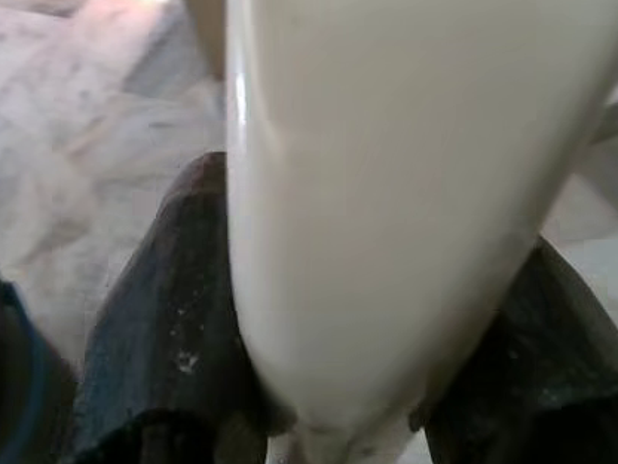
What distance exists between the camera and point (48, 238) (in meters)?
1.005

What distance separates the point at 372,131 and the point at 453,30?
0.046ft

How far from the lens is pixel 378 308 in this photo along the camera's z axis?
80mm

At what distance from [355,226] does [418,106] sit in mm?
16

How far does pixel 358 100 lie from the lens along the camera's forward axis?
0.227 ft

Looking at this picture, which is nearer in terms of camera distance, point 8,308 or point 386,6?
point 386,6

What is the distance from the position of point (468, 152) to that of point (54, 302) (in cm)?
95.6

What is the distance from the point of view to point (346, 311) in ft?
0.264

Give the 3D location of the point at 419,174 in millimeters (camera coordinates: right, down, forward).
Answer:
(13, -7, 72)

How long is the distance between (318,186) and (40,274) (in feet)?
3.263

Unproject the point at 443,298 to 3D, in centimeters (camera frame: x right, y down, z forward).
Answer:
(1.7, 0.8, 8.1)

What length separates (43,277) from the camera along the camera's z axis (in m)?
0.956

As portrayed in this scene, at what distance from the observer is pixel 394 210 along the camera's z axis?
7.4 cm

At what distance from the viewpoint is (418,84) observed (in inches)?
2.69

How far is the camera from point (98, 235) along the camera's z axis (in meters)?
0.987

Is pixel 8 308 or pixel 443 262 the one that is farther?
pixel 8 308

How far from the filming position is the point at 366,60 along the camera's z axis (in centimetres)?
6.8

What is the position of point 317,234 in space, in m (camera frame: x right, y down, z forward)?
(0.001, 0.000, 0.077)

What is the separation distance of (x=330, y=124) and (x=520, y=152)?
0.022 meters
